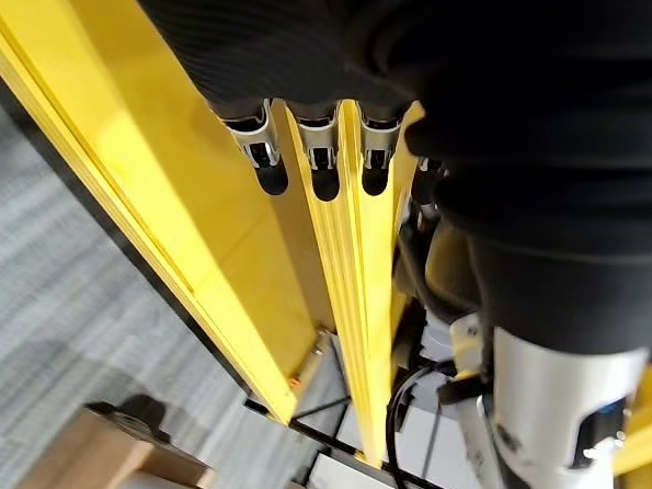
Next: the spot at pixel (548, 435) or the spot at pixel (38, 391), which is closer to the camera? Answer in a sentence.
In this photo, of the spot at pixel (548, 435) and the spot at pixel (38, 391), the one closer to the camera is the spot at pixel (548, 435).
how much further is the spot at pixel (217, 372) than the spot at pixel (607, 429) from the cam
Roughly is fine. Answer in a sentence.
The distance from the camera to the spot at pixel (217, 372) exceeds that to the spot at pixel (607, 429) by 37 inches.
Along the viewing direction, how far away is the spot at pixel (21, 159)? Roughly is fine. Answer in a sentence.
The spot at pixel (21, 159) sits 21 inches from the camera.
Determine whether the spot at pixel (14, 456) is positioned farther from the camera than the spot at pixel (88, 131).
yes
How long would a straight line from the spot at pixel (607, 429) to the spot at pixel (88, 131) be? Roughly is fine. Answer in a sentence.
Between the spot at pixel (607, 429) and the spot at pixel (88, 131), the distance is 20 inches.
